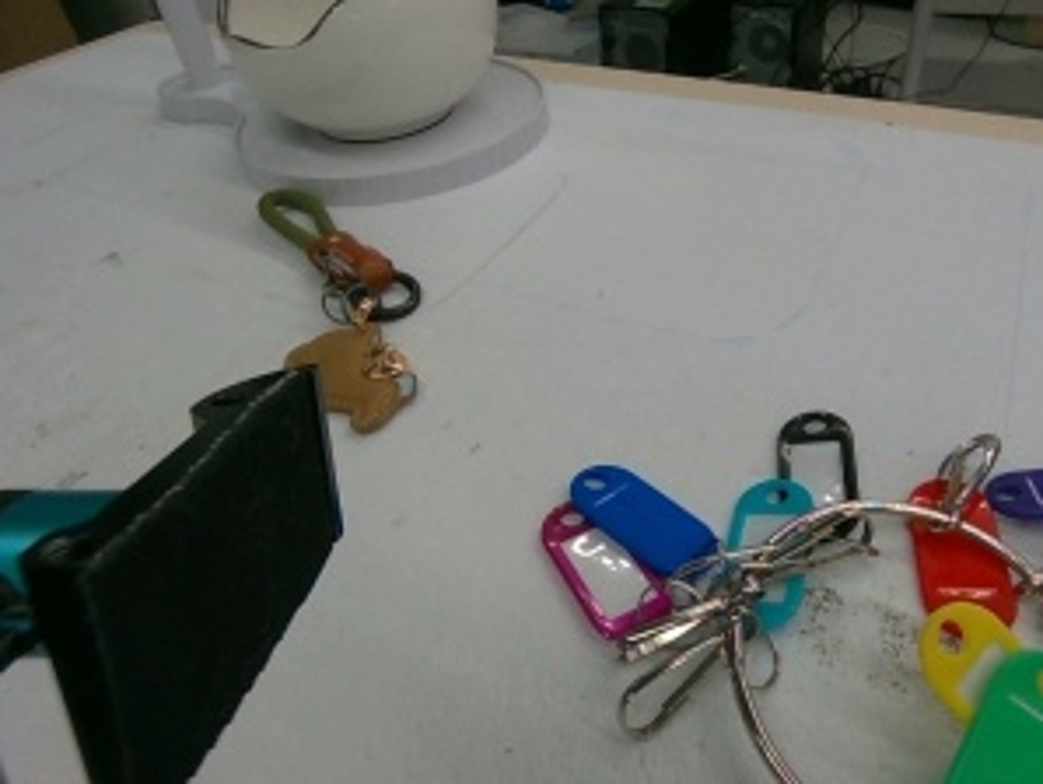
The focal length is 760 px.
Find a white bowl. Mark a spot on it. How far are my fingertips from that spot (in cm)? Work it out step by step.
Where the fingertips would meet: pixel (672, 406), depth ≈ 11.2 cm
White bowl: pixel (358, 22), depth ≈ 32.4 cm
Forward = object depth - fingertip depth = 32.4 - 11.2 = 21.2 cm
Right of the fingertips ≈ -11.7 cm
Down from the fingertips ≈ -15.2 cm
Total distance = √(forward² + right² + down²) = √(21.2² + (-11.7)² + (-15.2)²) = 28.6 cm
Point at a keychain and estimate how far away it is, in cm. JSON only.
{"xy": [362, 365], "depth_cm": 26.2}
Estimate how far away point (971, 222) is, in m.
0.319
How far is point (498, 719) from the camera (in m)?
0.174
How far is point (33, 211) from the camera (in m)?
0.378
